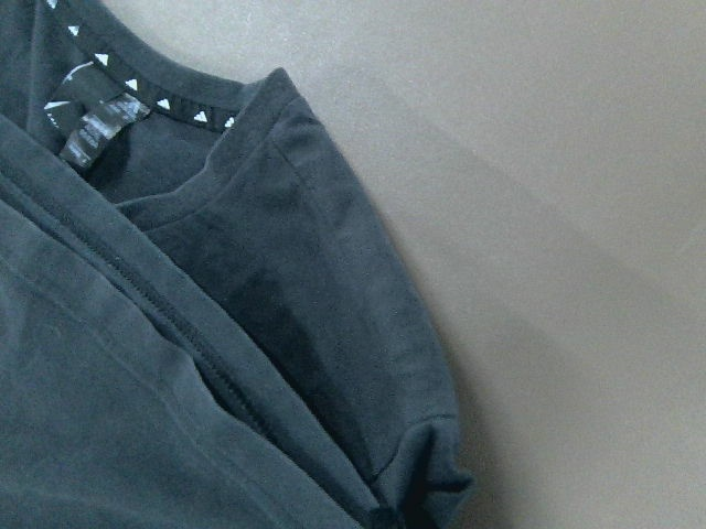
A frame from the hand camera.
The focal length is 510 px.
The spot at (x=389, y=297) lies at roughly 7.5 inches from the camera.
The picture puts the spot at (x=4, y=293) at a depth of 8.1 inches.
The range from the camera to the spot at (x=392, y=337) is 7.3 inches.
